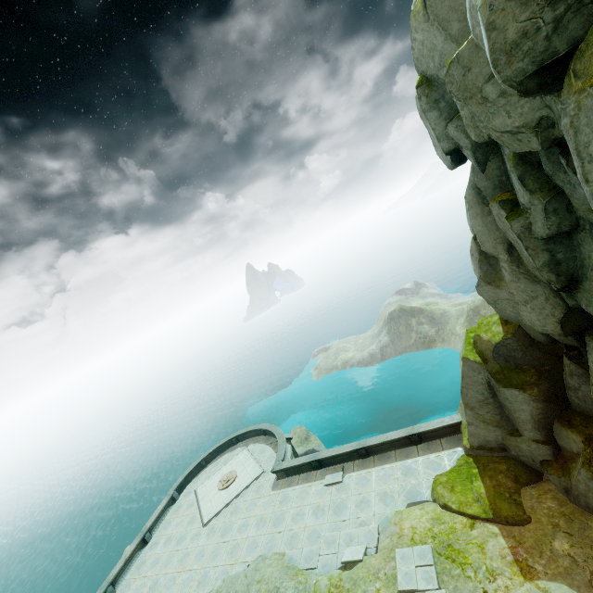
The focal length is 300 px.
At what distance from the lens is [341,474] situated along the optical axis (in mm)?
19953

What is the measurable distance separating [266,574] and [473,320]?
43.2 meters

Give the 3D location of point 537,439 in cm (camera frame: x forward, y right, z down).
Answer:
(1345, 1095, 649)

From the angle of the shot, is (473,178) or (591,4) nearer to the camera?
(591,4)

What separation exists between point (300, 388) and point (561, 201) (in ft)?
195

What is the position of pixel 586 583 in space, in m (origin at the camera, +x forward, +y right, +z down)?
(9.70, 9.48, 9.38)

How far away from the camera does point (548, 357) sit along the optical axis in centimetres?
1361

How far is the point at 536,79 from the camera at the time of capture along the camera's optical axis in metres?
4.11

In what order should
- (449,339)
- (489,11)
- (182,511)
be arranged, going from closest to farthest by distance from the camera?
(489,11) → (182,511) → (449,339)

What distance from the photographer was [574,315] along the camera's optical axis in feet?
34.4

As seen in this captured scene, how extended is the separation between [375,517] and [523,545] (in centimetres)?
691

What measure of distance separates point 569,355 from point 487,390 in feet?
12.3

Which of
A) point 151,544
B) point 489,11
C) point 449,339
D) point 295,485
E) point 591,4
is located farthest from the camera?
point 449,339

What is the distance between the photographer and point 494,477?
45.8 ft

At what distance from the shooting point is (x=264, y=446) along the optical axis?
28312 millimetres

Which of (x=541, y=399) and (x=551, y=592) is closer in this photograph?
(x=551, y=592)

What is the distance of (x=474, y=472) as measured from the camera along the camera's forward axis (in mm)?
14719

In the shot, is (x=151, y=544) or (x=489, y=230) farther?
(x=151, y=544)

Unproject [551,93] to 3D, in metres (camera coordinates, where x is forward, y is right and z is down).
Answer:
(4.88, 4.20, -3.34)

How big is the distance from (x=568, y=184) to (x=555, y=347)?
34.4ft

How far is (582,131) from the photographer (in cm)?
375

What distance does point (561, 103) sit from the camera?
12.9 feet

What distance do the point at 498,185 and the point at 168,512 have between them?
110 feet
